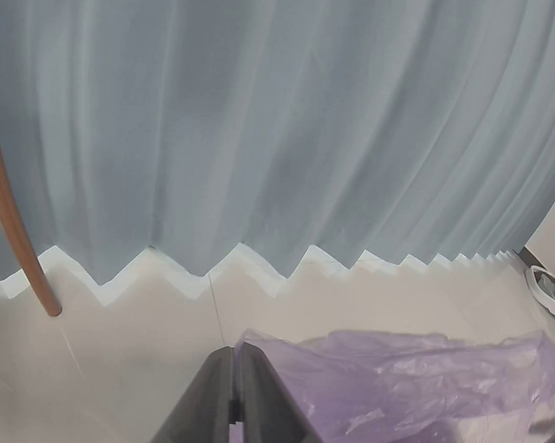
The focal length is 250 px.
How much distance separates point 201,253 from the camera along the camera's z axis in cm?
41.8

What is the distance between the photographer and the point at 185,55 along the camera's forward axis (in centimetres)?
27.3

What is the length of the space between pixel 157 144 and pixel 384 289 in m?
0.678

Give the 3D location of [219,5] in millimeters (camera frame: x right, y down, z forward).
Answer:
(-56, -251, 228)

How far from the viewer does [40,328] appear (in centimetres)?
27.7

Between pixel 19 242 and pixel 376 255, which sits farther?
pixel 376 255

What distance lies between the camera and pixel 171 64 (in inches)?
11.25

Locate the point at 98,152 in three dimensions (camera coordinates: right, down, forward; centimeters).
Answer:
(-21.3, -8.5, 24.7)

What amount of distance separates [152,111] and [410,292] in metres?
0.807

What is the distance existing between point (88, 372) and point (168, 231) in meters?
0.276

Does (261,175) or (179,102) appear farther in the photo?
(261,175)

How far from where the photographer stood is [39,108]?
0.215 meters

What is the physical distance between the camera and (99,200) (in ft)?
0.929

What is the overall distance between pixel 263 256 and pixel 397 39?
47.5 centimetres

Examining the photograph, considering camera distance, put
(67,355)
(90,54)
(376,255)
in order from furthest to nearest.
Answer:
(376,255)
(67,355)
(90,54)

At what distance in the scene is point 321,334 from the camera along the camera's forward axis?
1.640 ft

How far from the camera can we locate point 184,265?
45.0cm

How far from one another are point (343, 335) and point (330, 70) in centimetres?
50.2

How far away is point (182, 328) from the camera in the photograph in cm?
39.9

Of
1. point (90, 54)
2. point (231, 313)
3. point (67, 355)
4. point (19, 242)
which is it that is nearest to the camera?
point (90, 54)

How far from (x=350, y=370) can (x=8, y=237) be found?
1.890 feet

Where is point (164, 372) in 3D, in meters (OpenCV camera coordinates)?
(-0.168, 0.239, 0.328)
